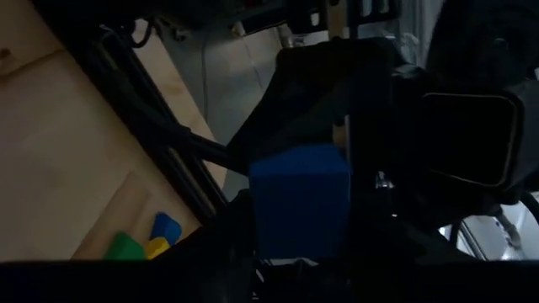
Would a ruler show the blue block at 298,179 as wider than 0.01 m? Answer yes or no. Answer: Yes
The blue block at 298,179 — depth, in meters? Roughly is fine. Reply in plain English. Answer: About 0.08 m.
